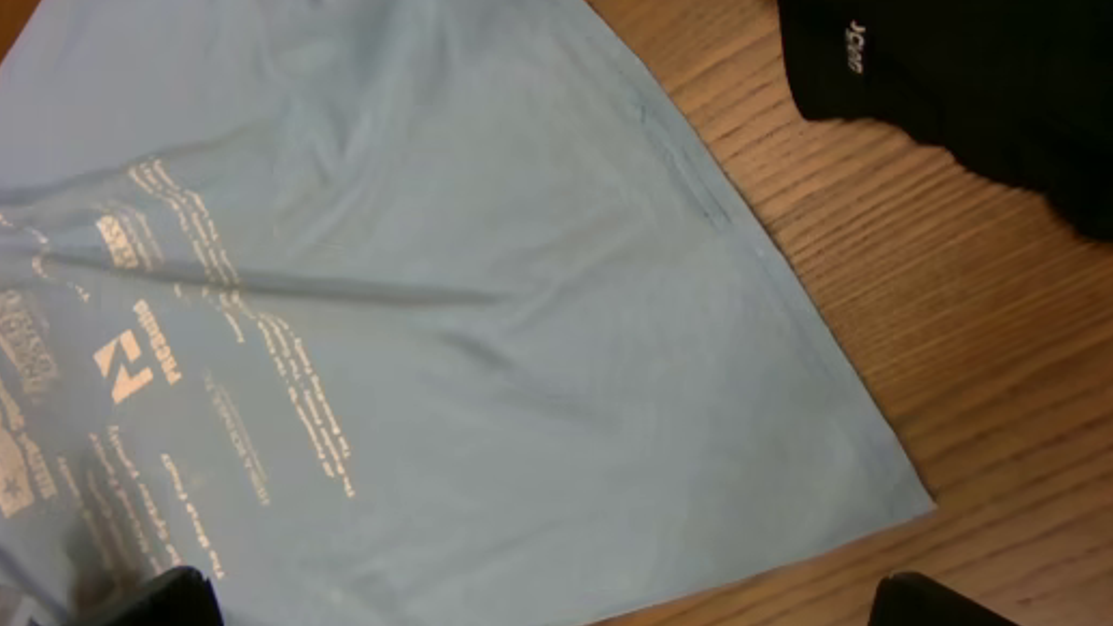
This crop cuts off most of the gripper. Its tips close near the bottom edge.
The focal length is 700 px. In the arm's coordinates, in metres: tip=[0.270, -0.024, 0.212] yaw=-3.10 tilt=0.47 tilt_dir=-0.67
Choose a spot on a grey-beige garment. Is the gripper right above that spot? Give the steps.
Grey-beige garment: at (341, 323)
Going straight down, the gripper lands at: (730, 371)
Offset right in the image ~ -0.205 m
Offset up in the image ~ 0.014 m
Image right, in the arm's axes = (cos(yaw), sin(yaw)) = (cos(-3.10), sin(-3.10)) = (-0.999, -0.042)
Image up, in the arm's axes = (-sin(yaw), cos(yaw)) = (0.042, -0.999)
Move = offset right * image right + offset up * image up = -0.205 * (-0.999, -0.042) + 0.014 * (0.042, -0.999) = (0.205, -0.005) m
New position = tip + move = (0.270, -0.024) + (0.205, -0.005) = (0.475, -0.029) m
Distance to move = sqrt(0.205**2 + (-0.005)**2) = 0.205 m
Lined up (within 0.02 m)? 0.205 >= 0.02, so no
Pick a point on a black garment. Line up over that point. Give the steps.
Black garment: at (1045, 67)
Going straight down, the gripper lands at: (730, 371)
Offset right in the image ~ 0.099 m
Offset up in the image ~ 0.109 m
Image right, in the arm's axes = (cos(yaw), sin(yaw)) = (cos(-3.10), sin(-3.10)) = (-0.999, -0.042)
Image up, in the arm's axes = (-sin(yaw), cos(yaw)) = (0.042, -0.999)
Move = offset right * image right + offset up * image up = 0.099 * (-0.999, -0.042) + 0.109 * (0.042, -0.999) = (-0.094, -0.113) m
New position = tip + move = (0.270, -0.024) + (-0.094, -0.113) = (0.176, -0.137) m
Distance to move = sqrt((-0.094)**2 + (-0.113)**2) = 0.147 m
Lined up before moving (within 0.02 m)? 0.147 >= 0.02, so no
